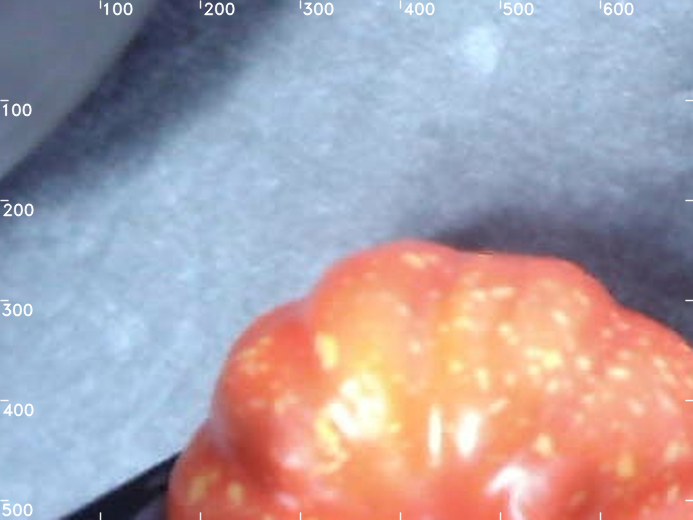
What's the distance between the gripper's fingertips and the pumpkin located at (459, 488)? 35 mm
